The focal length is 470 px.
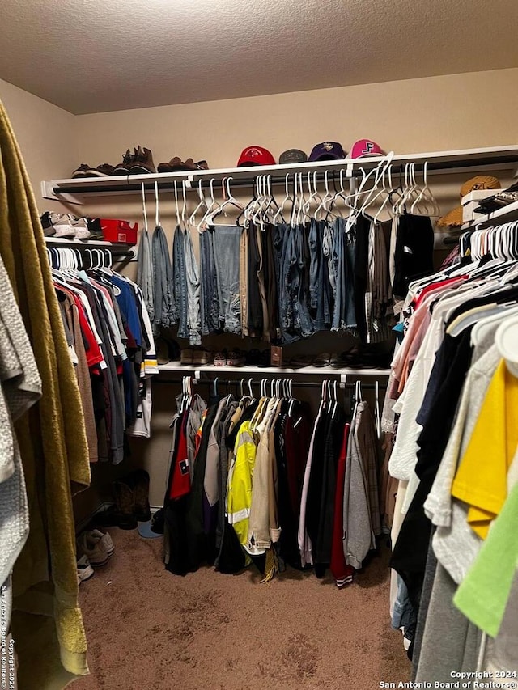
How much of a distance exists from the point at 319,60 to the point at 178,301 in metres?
1.37

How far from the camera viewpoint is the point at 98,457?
222 centimetres

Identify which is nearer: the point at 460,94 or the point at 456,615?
the point at 456,615

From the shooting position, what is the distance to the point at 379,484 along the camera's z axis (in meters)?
2.49

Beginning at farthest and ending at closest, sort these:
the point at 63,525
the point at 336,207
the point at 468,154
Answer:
the point at 336,207 > the point at 468,154 > the point at 63,525

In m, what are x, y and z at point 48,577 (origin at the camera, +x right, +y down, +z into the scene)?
(-0.37, 0.41, 0.82)

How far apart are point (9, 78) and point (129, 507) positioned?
247 cm

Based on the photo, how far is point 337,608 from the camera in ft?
7.13

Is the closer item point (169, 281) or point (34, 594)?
point (34, 594)

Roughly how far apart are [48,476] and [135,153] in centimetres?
229

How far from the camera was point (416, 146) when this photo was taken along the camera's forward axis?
2545 millimetres

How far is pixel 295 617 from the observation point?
2115 millimetres

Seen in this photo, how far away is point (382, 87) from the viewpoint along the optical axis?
254cm

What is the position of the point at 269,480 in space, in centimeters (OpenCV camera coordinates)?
(5, 67, 232)

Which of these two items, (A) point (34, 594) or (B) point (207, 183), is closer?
(A) point (34, 594)

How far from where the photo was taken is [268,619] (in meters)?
2.11

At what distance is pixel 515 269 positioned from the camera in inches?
48.4

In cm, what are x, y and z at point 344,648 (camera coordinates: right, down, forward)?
(35, 126, 194)

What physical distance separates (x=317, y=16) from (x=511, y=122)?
1.23 metres

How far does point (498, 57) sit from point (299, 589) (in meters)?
2.76

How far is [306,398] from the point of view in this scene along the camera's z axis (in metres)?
2.84

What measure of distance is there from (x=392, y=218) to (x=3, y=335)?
82.4 inches

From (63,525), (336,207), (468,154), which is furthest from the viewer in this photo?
(336,207)
